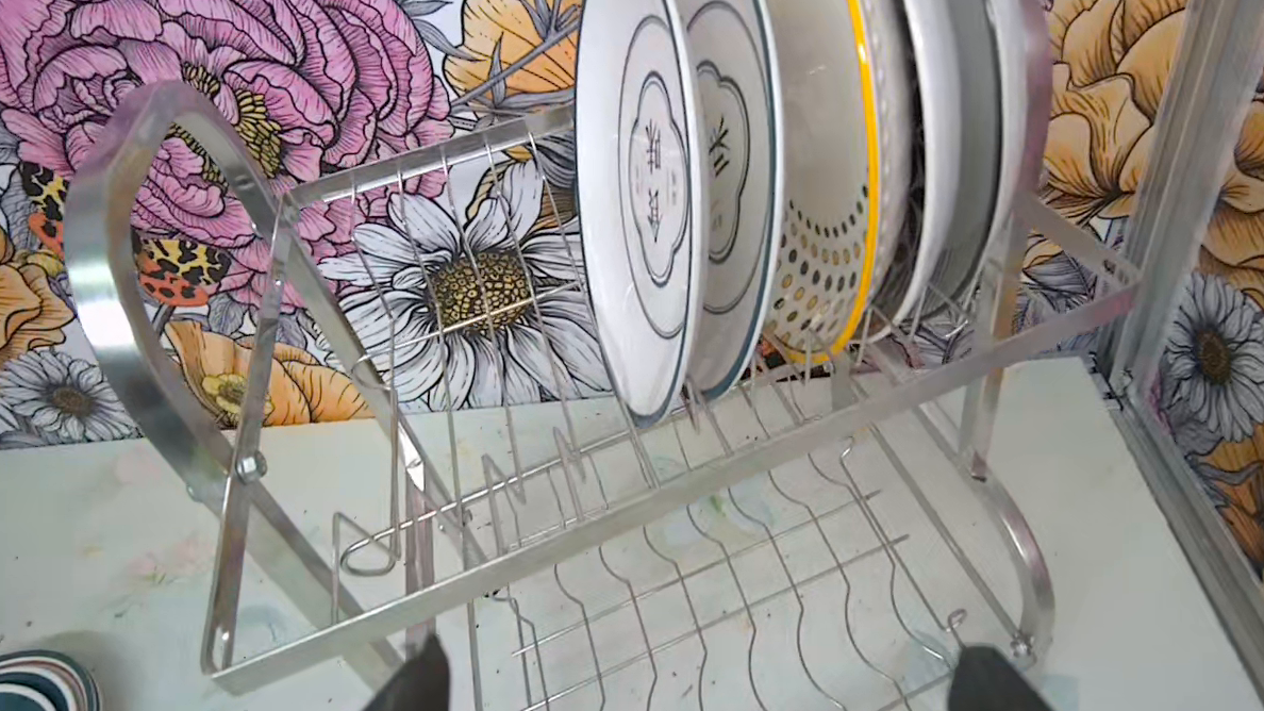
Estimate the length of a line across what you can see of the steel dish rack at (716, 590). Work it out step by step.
Actual span ≈ 41.2 cm
Opposite edges: (132, 412), (1053, 590)
Apparent span = √((1053 - 132)² + (590 - 412)²) = 938 px
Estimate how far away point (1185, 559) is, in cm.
50.4
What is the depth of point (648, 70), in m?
0.284
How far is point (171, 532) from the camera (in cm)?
64.4
